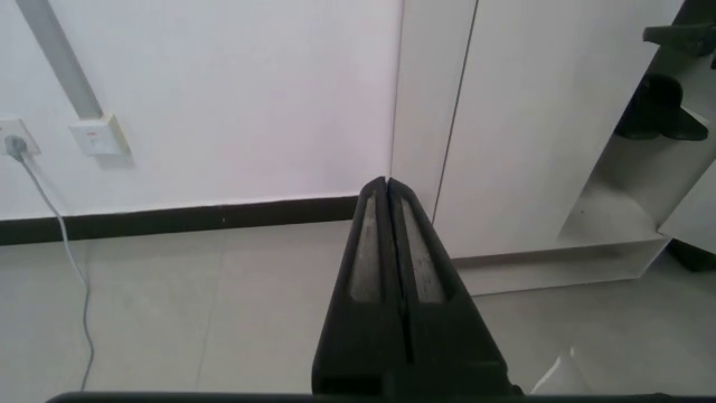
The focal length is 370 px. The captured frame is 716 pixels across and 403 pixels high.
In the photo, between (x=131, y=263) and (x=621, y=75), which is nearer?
(x=621, y=75)

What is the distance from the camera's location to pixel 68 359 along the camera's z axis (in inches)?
24.04

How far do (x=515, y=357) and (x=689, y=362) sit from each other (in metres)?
0.33

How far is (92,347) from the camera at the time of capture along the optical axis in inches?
24.63

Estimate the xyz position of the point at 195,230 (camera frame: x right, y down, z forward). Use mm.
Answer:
(-346, 55, 784)

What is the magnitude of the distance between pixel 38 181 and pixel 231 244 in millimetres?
371

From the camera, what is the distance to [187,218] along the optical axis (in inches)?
30.18

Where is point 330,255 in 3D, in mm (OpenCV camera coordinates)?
(-52, 108, 772)

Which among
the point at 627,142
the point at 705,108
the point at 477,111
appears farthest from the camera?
the point at 627,142

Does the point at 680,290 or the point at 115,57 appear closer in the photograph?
the point at 115,57

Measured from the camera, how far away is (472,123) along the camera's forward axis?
1.477 ft

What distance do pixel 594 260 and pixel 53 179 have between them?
1.12 metres

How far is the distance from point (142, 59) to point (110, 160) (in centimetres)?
21.1

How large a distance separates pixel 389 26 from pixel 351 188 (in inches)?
13.06

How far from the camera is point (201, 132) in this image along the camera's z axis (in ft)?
2.21

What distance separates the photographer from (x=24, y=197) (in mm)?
693

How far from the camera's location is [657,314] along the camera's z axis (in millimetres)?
718

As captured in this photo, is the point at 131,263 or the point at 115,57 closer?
the point at 115,57

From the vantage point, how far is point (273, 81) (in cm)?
63.8

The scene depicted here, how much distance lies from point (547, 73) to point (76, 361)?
2.755 feet

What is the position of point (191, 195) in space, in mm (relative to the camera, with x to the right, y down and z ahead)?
(-337, -20, 747)

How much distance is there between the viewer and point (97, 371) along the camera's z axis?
1.968 ft

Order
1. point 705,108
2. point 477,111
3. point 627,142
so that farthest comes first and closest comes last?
1. point 627,142
2. point 705,108
3. point 477,111
